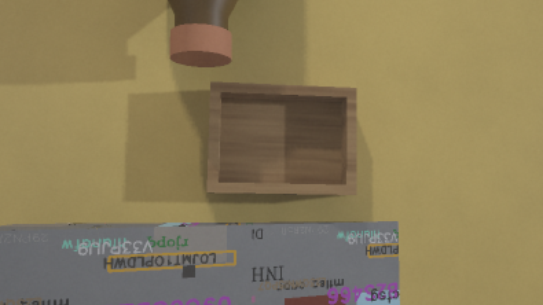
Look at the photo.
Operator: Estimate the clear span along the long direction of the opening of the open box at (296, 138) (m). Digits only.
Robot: 0.067
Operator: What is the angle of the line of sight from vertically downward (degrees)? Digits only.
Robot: 6
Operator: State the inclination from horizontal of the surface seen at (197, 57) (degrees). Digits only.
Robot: 89
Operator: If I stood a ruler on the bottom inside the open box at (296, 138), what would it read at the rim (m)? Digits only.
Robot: 0.014
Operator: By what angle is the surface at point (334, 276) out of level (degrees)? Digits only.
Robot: 16
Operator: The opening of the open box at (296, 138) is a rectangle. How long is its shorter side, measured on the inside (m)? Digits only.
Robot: 0.047
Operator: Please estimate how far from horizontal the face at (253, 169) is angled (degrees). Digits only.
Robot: 0
